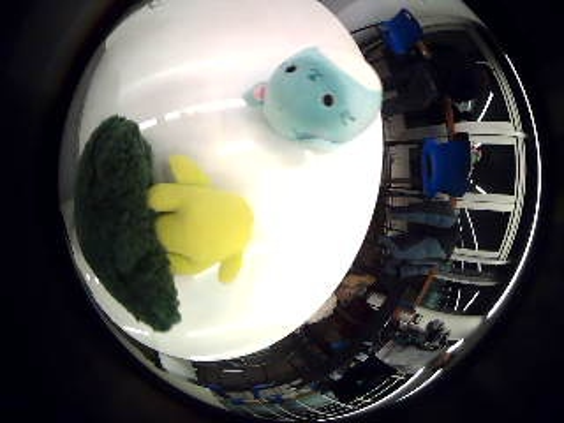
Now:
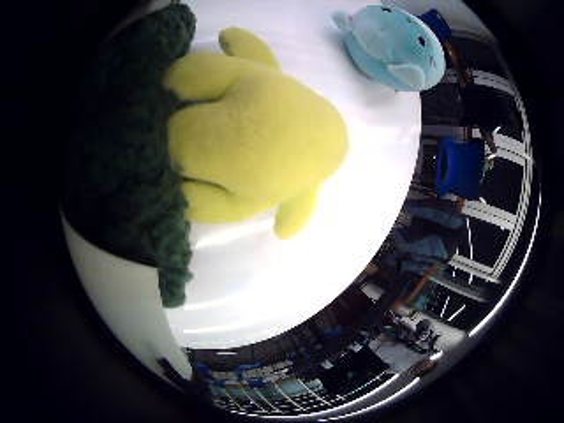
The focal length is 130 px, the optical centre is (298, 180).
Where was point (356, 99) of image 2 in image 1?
[284, 165]
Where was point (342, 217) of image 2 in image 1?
[286, 258]
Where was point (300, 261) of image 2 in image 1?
[256, 291]
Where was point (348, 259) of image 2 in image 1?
[307, 287]
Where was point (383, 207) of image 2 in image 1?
[337, 240]
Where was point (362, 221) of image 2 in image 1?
[311, 257]
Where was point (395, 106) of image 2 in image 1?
[340, 147]
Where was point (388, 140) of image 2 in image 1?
[330, 184]
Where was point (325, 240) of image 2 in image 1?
[274, 276]
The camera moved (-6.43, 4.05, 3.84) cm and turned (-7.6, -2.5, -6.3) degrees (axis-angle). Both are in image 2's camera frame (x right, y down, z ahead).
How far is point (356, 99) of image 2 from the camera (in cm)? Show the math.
Same point in image 1: (284, 165)
Lens distortion: too large to triangulate
Estimated depth ≈ 10.8 cm
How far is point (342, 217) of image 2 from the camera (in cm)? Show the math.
Same point in image 1: (286, 258)
Lens distortion: too large to triangulate
Estimated depth ≈ 12.8 cm
